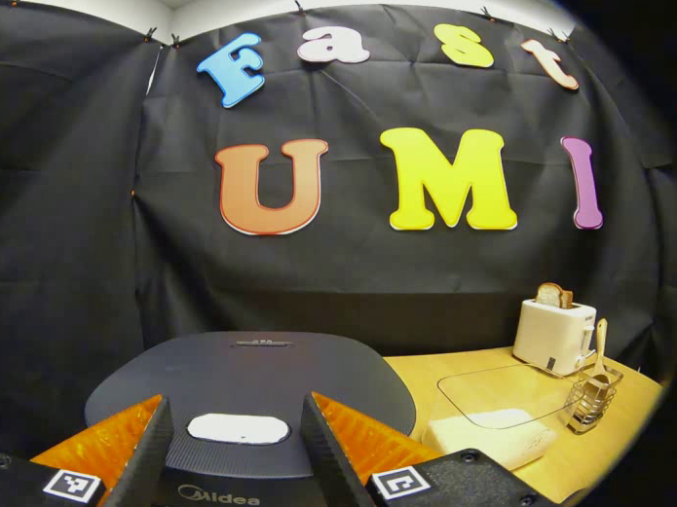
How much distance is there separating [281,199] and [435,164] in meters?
0.399

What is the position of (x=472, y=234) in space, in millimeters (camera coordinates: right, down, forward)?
(329, -56, 696)

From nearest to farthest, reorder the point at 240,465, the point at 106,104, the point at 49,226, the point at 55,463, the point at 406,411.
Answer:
the point at 55,463 → the point at 240,465 → the point at 406,411 → the point at 49,226 → the point at 106,104

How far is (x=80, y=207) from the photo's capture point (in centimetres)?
58.8

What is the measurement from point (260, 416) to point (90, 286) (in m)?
0.760

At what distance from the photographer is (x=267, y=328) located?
0.727 metres

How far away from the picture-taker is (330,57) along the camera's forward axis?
74.8cm

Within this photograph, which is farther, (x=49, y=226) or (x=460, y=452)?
(x=49, y=226)

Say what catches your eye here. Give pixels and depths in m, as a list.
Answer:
- rice cooker (252, 387): 0.162 m

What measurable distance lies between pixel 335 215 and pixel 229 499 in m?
0.689

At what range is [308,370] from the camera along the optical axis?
19.5 centimetres

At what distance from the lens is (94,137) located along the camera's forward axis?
61.6cm

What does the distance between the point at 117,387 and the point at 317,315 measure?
1.955 feet

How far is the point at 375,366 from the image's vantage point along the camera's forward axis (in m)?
0.208

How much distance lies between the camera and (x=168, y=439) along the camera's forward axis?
0.094m

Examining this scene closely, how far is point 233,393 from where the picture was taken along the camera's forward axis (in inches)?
5.99

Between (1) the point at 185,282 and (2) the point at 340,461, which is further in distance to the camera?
(1) the point at 185,282

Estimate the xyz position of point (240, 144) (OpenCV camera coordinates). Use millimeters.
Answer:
(-248, -343, 765)
